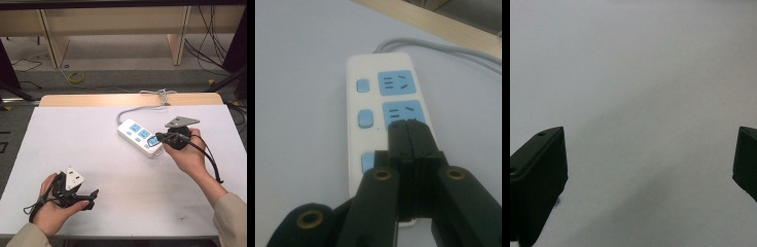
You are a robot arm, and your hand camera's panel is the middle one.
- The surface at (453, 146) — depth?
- Looks like 20.9 cm.
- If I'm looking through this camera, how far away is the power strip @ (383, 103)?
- 20.2 cm or so.
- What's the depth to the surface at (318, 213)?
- That's 6.1 cm.
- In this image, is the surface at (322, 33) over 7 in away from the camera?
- yes
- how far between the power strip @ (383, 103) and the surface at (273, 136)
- Around 11.2 cm, point to point.
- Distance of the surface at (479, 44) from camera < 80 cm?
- yes
